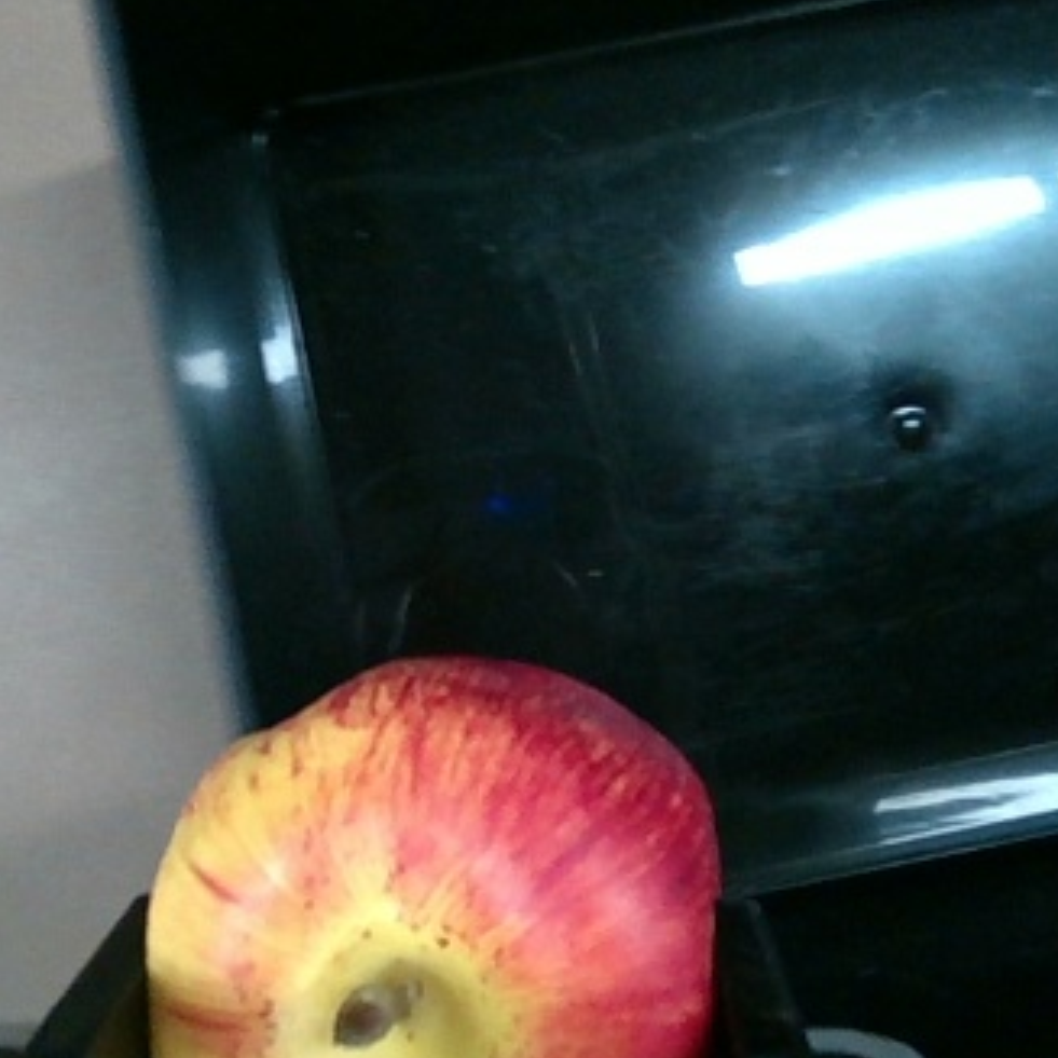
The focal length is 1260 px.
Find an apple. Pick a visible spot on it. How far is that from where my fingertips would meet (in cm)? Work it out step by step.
Where the fingertips would meet: at (442, 999), depth: about 16.4 cm
Apple: at (428, 930), depth: about 12.2 cm
Forward = object depth - fingertip depth = 12.2 - 16.4 = -4.2 cm
Right of the fingertips: about 0.1 cm
Down from the fingertips: about -2.3 cm
Total distance = sqrt(forward^2 + right^2 + down^2) = sqrt((-4.2)^2 + 0.1^2 + (-2.3)^2) = 4.8 cm
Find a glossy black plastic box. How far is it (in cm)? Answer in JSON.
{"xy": [868, 253], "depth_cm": 31.8}
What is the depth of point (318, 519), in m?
0.31
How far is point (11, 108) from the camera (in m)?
0.32
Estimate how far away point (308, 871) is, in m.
0.12
